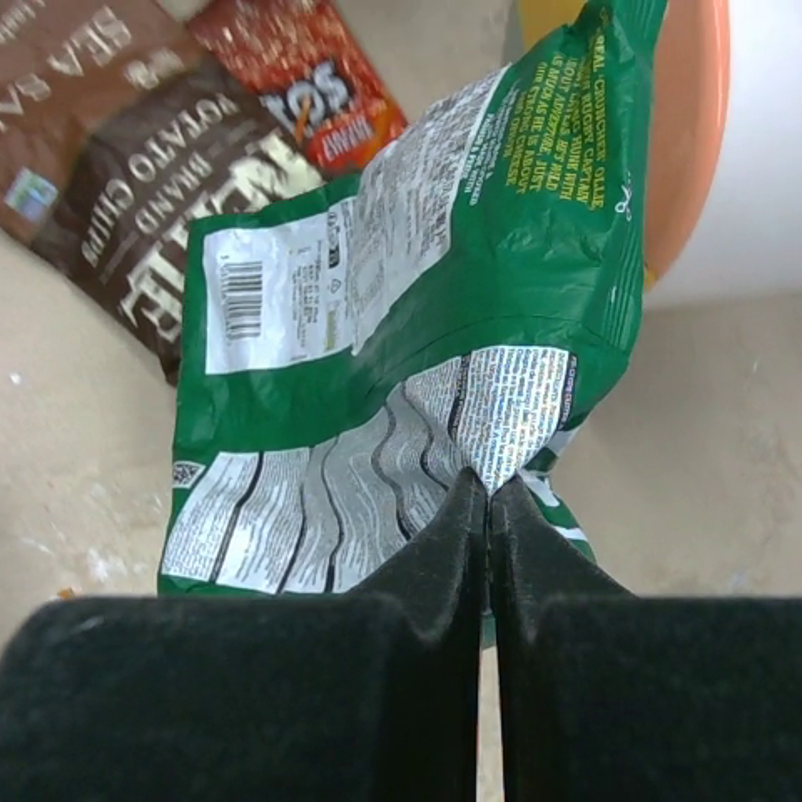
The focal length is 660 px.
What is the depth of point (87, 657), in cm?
3.3
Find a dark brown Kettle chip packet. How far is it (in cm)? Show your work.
Pixel: (102, 132)
Edges: (17, 240), (195, 40)
Apparent size = √((195 - 17)² + (240 - 40)²) = 268 px
True size ≈ 16.1 cm
Depth = focal length · true size / apparent size = 660 · 16.1 / 268 = 39.6 cm
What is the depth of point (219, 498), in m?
0.254
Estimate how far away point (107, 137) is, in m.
0.370
